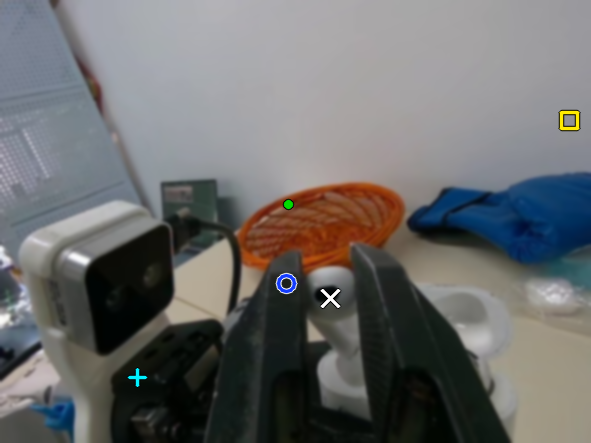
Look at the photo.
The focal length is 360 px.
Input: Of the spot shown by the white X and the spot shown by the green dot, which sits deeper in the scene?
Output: The spot shown by the green dot.
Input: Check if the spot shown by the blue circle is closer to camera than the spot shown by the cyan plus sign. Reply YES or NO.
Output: YES.
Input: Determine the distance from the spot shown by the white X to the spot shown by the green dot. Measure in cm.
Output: 61 cm.
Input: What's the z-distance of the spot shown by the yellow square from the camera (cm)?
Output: 46 cm.
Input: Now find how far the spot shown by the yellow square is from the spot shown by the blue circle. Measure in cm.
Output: 54 cm.
